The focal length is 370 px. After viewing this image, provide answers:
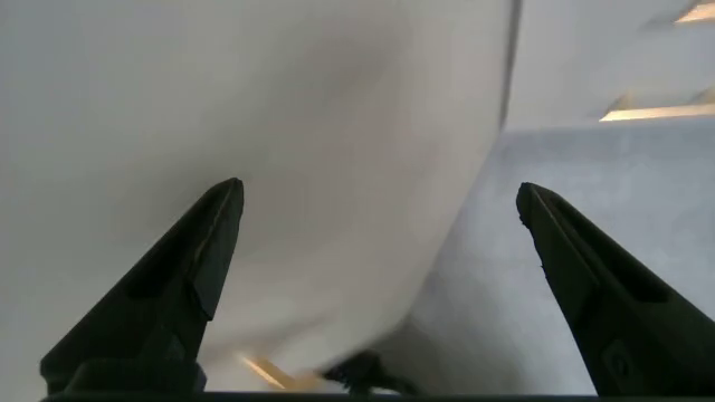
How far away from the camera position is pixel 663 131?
634mm

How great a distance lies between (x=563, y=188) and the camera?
67.5cm

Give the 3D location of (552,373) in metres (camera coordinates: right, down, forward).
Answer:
(0.347, 0.307, 0.633)

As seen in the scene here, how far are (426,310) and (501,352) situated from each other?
152mm

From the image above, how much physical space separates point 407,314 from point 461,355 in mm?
127

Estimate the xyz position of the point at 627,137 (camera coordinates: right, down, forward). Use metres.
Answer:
(0.490, -0.111, 0.648)

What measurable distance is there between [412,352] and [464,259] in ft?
0.69

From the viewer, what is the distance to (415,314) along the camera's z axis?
0.73m

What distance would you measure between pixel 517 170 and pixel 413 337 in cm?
38.8

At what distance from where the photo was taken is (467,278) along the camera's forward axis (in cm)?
70.3

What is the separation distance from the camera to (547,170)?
2.240ft

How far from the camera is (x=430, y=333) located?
0.71 meters

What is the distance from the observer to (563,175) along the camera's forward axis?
0.67m

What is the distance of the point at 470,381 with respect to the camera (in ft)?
2.21

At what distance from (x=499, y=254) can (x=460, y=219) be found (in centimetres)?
9.8

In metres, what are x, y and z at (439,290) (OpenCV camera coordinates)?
(0.167, 0.181, 0.718)

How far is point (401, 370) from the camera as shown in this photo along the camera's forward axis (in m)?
0.73

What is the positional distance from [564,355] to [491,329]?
0.13 meters
